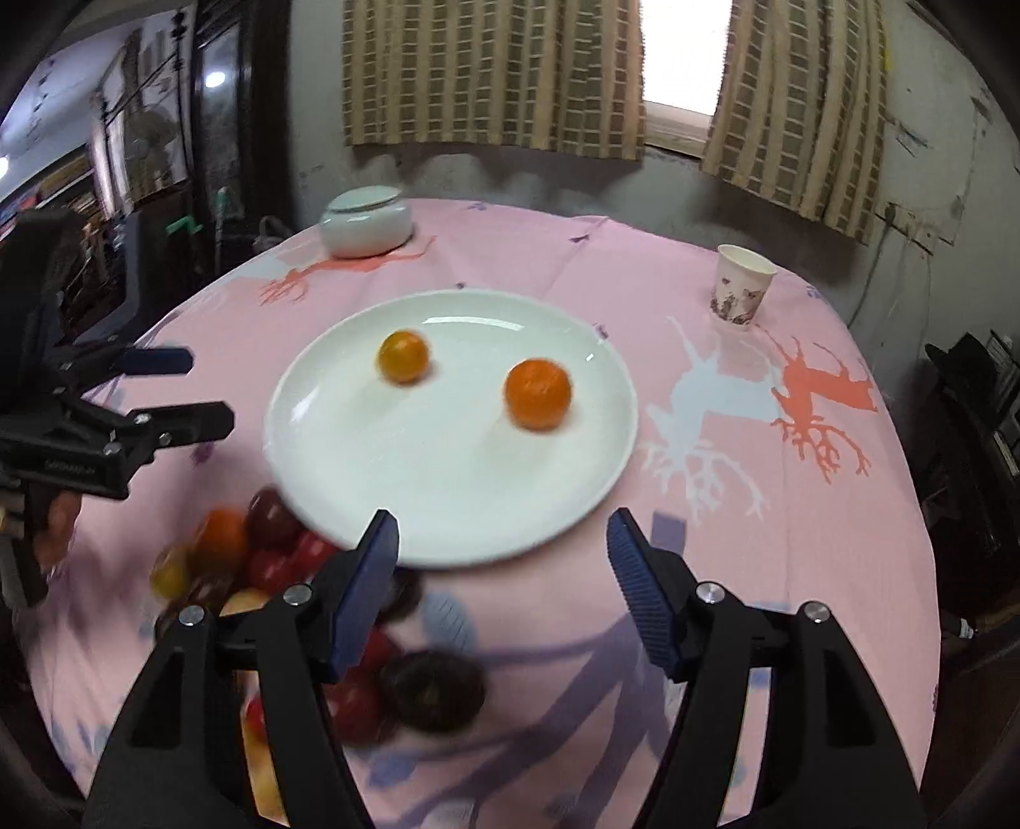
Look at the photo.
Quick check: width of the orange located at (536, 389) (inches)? 1.7
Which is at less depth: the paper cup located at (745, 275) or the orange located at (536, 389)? orange
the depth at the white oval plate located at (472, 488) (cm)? 23.6
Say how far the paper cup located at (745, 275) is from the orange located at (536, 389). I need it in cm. 27.6
